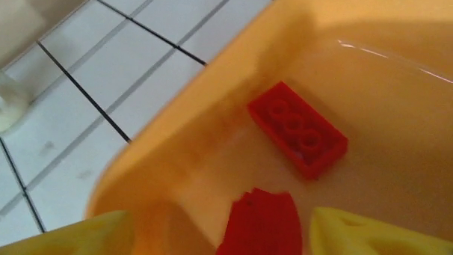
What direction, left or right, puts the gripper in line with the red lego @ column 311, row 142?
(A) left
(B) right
(B)
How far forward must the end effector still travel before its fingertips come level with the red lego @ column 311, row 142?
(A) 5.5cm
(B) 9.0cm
(B)
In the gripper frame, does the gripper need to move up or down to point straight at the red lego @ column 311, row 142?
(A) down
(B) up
(A)
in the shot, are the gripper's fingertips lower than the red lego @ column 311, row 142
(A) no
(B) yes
(B)
